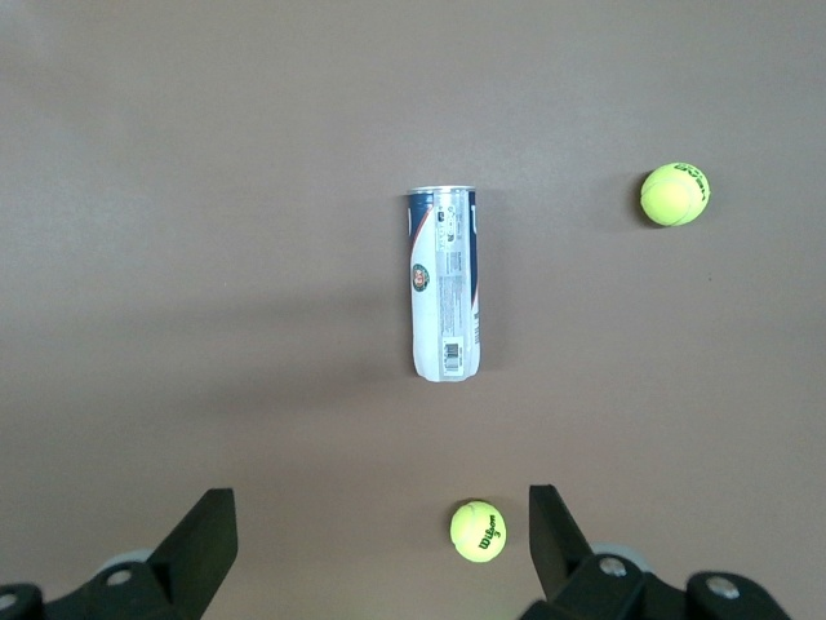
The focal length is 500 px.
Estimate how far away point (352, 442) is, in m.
0.63
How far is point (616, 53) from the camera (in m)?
0.54
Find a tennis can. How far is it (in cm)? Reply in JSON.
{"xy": [447, 284], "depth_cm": 52.6}
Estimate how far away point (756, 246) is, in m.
0.57
